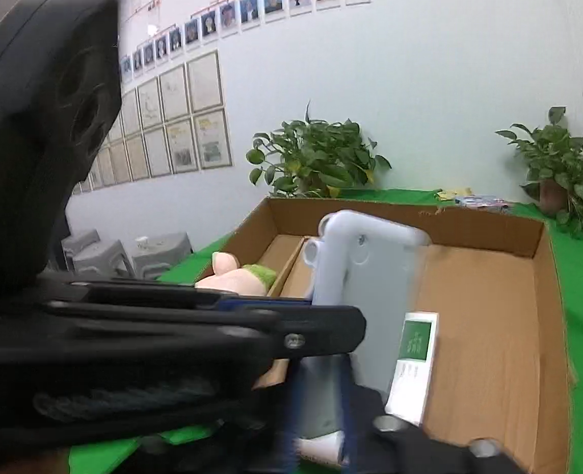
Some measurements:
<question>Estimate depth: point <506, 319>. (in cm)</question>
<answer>30.8 cm</answer>
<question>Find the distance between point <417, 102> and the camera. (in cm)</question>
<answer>110.5 cm</answer>
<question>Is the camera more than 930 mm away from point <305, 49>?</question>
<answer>yes</answer>
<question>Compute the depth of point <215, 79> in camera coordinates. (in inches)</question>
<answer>59.3 in</answer>
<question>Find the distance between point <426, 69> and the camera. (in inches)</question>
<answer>40.7 in</answer>
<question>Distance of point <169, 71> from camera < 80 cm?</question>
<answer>no</answer>
